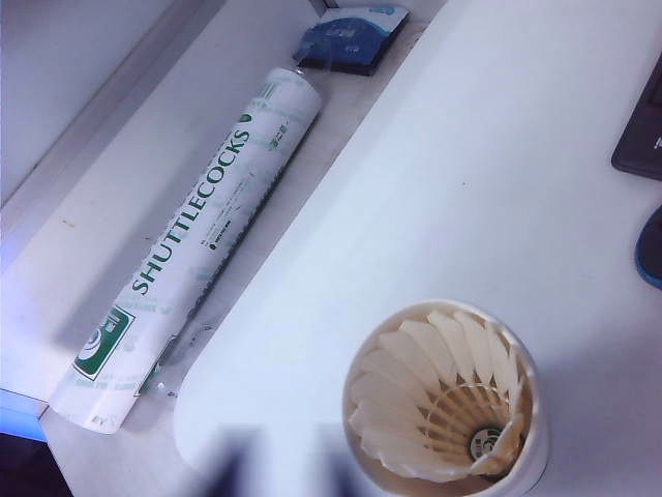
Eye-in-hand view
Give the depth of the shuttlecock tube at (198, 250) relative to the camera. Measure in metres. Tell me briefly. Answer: The depth of the shuttlecock tube at (198, 250) is 0.453 metres.
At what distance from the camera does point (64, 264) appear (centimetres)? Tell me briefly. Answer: Along the camera's viewing axis, point (64, 264) is 49.2 centimetres out.
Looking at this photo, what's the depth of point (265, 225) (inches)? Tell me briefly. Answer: The camera is separated from point (265, 225) by 19.4 inches.
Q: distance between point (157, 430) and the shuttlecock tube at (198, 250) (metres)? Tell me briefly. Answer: A straight line from point (157, 430) to the shuttlecock tube at (198, 250) would be 0.169 metres long.
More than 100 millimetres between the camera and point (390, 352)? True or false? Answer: True
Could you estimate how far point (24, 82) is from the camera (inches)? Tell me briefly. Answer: Along the camera's viewing axis, point (24, 82) is 17.4 inches out.
